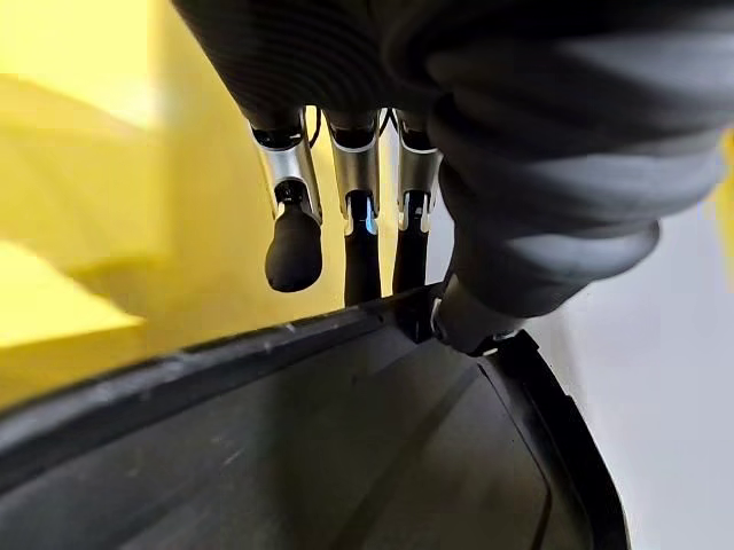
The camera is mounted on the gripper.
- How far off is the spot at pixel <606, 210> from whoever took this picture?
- Depth: 0.05 m.
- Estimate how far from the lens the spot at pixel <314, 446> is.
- Maybe 0.08 m.
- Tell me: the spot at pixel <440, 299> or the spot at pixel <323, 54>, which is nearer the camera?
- Closer: the spot at pixel <323, 54>
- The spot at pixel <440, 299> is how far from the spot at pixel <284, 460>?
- About 0.06 m, straight-line.
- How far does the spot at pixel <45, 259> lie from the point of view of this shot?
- It's about 0.18 m away.
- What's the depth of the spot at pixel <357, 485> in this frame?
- Its depth is about 0.09 m.
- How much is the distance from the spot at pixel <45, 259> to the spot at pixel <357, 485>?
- It's about 0.19 m.
